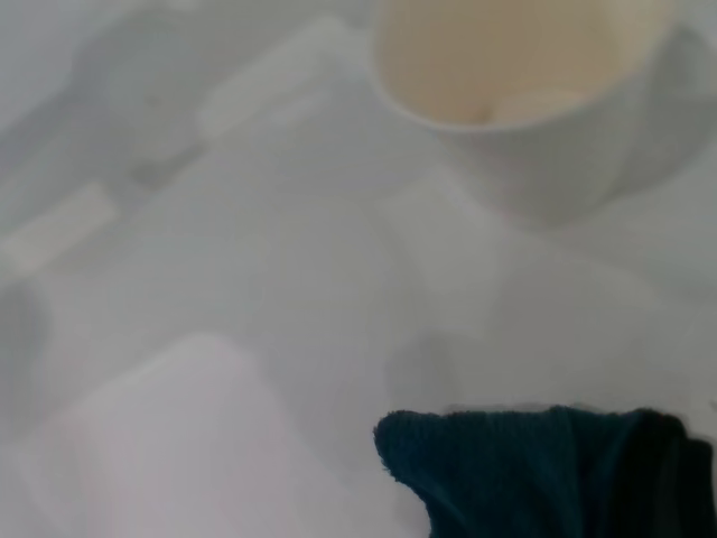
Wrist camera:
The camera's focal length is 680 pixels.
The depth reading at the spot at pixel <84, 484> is 270 millimetres.
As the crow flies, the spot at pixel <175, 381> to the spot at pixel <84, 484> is 52 millimetres.
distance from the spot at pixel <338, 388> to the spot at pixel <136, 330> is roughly 98 millimetres
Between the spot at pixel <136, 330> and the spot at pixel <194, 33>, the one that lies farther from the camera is the spot at pixel <194, 33>.
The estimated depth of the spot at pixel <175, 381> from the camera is 275 millimetres.
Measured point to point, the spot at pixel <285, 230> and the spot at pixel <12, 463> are 148 millimetres apart.
